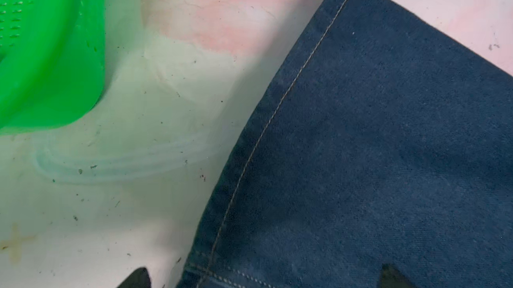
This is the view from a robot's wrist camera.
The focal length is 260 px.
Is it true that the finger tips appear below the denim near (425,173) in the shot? yes
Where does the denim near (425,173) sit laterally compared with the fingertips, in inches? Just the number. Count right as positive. 4.0
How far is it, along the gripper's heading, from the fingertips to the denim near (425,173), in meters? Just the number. 0.070
